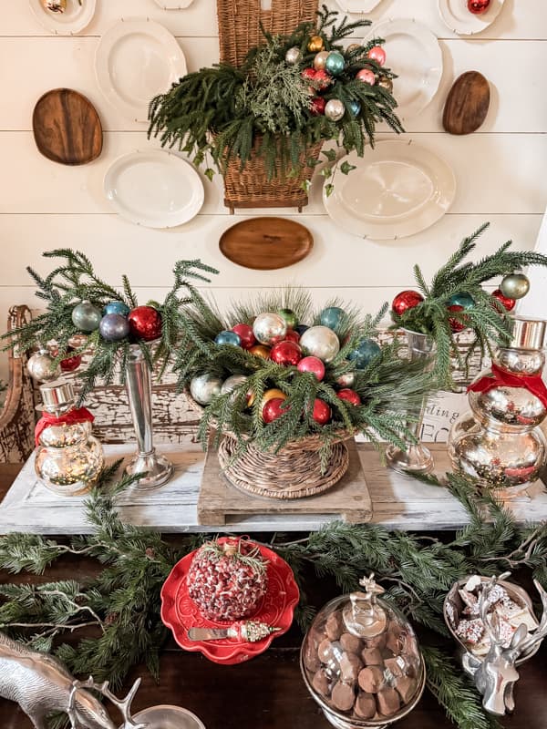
How long is the round wooden plate at x=266, y=243?
Options: 0.1 ft | 0.2 ft | 0.9 ft | 0.4 ft

0.9 ft

how far away is the red scalloped plate at x=192, y=617 from the camera in this shot
Options: 1.8 ft | 3.4 ft

3.4 ft

please estimate depth for the round wooden plate at x=266, y=243
Options: 3.1 ft | 6.1 ft | 0.8 ft | 1.5 ft

6.1 ft

Looking at the red scalloped plate at x=192, y=617, how wide is it?
Options: 0.2 ft | 0.7 ft | 0.3 ft

0.7 ft

